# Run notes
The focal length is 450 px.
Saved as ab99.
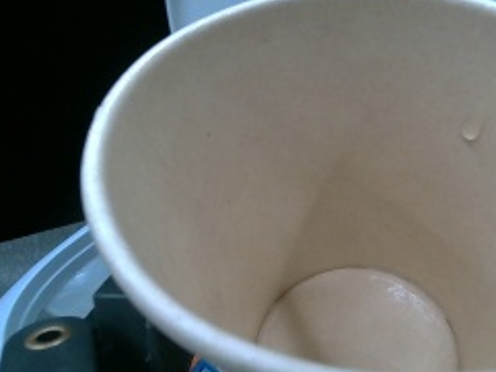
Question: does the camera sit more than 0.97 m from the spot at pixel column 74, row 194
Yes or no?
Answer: Yes.

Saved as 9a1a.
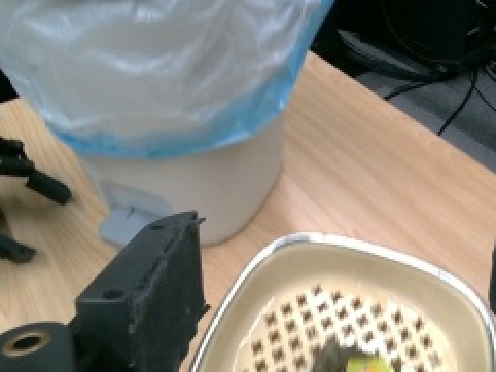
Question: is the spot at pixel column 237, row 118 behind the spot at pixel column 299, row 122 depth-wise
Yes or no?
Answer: No.

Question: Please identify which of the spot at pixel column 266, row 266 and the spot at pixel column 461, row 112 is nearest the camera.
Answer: In the comparison between the spot at pixel column 266, row 266 and the spot at pixel column 461, row 112, the closer to the camera is the spot at pixel column 266, row 266.

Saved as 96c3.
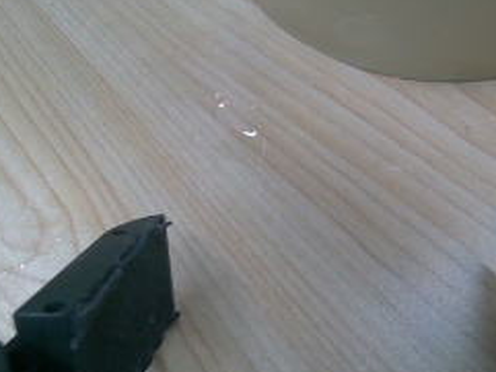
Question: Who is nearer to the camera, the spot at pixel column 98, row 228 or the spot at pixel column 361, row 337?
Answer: Of the two, the spot at pixel column 98, row 228 and the spot at pixel column 361, row 337, the one nearest the camera is the spot at pixel column 361, row 337.

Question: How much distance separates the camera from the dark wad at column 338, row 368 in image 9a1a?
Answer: The distance between the lens and the dark wad at column 338, row 368 in image 9a1a is 0.22 m.

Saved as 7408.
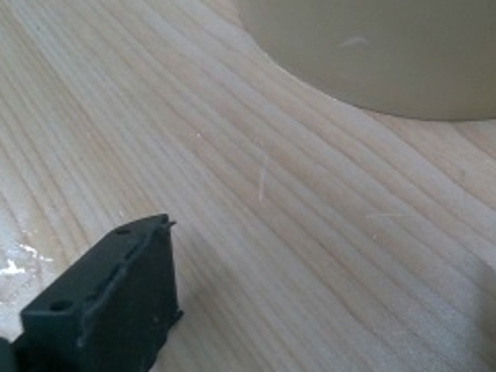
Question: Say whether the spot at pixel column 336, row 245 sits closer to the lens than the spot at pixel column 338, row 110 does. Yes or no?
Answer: Yes.

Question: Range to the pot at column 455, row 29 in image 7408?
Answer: The distance between the lens and the pot at column 455, row 29 in image 7408 is 0.10 m.

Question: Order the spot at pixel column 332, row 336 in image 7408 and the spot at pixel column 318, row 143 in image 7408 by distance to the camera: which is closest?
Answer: Weighing the spot at pixel column 332, row 336 in image 7408 against the spot at pixel column 318, row 143 in image 7408 for camera distance, the nearer is the spot at pixel column 332, row 336 in image 7408.

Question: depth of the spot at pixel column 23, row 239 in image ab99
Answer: The camera is separated from the spot at pixel column 23, row 239 in image ab99 by 1.64 m.

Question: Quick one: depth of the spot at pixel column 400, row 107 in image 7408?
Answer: The spot at pixel column 400, row 107 in image 7408 is at a depth of 0.12 m.

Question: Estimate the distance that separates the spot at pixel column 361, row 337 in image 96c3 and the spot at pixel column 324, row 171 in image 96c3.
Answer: In the real scene, the spot at pixel column 361, row 337 in image 96c3 and the spot at pixel column 324, row 171 in image 96c3 are separated by 0.04 m, point to point.

